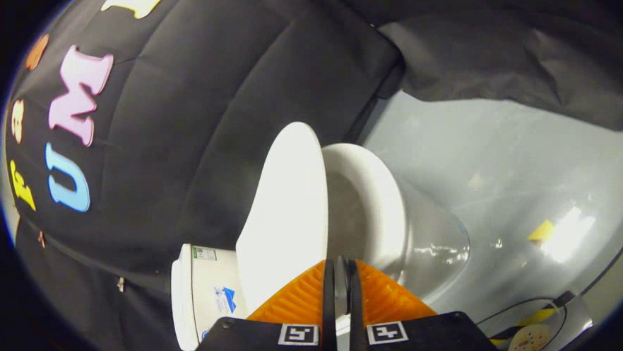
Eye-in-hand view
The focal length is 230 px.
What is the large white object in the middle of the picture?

a toilet with its lid up

camera to the black cloth booth wall at 198,92 distance pls
Report lengths in mm. A rough figure will do. Say it as you would aloud.

six hundred forty-seven millimetres

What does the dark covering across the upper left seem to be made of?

black fabric

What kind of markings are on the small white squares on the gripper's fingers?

black-and-white square tag patterns

From where the camera sits, does the tank at 198,297 lie nearer than the spot at pixel 372,72?

yep

